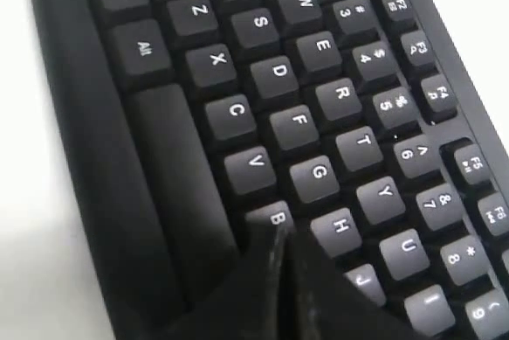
the keyboard seen at (289,79) less than 3 cm from the end effector fingertips
[A] Yes [B] No
B

